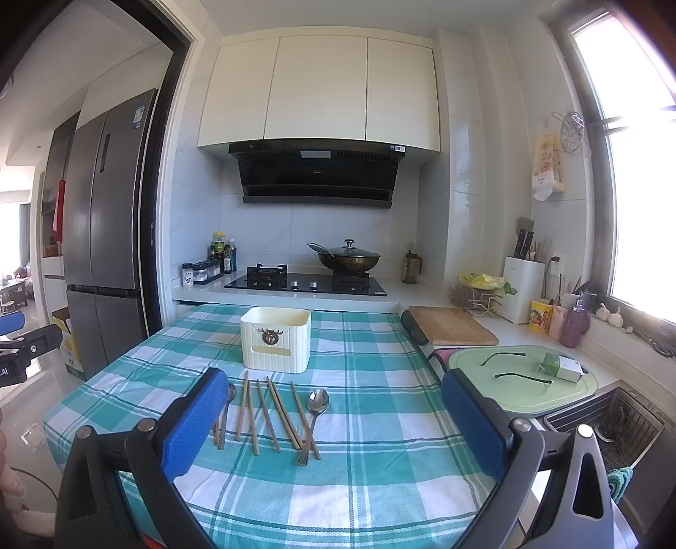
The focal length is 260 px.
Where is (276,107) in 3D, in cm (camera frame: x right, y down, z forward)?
(-28.7, -92.4, 103.5)

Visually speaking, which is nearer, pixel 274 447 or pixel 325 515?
pixel 325 515

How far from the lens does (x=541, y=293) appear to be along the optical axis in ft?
2.558

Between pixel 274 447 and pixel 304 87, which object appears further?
pixel 304 87

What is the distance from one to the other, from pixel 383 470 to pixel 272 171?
1411 mm

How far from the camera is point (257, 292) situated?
1.085 meters

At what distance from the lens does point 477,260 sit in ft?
3.550

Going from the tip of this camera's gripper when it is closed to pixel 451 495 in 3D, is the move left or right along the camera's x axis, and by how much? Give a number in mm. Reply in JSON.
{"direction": "right", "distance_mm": 164}

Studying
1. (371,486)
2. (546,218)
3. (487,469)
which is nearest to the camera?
(487,469)

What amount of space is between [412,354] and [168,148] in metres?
1.251

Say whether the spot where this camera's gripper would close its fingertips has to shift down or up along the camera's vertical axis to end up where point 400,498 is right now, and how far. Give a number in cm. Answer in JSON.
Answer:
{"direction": "down", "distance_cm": 24.7}

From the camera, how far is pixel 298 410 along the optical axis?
0.463 metres

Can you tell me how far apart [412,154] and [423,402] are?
48.32 inches

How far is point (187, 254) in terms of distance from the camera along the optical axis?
3.832 ft

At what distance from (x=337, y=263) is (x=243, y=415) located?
2.890 ft

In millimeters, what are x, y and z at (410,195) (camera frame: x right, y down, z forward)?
(475, -602, 1493)

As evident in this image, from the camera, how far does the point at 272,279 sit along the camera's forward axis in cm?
127.5

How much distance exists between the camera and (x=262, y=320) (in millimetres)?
682

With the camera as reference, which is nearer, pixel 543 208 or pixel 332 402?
pixel 332 402

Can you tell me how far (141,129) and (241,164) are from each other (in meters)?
0.614

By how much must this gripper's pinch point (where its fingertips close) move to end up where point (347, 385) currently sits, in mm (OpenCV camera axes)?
(29, 174, 430)

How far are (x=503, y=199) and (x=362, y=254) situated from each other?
0.711 m

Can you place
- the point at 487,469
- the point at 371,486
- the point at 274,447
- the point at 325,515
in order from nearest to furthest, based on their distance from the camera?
the point at 487,469, the point at 325,515, the point at 371,486, the point at 274,447

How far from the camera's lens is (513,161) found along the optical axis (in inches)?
31.80

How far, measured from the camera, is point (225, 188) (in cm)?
148.3

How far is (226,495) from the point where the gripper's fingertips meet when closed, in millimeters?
302

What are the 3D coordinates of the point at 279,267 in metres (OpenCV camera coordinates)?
(-0.289, -0.132, 1.370)
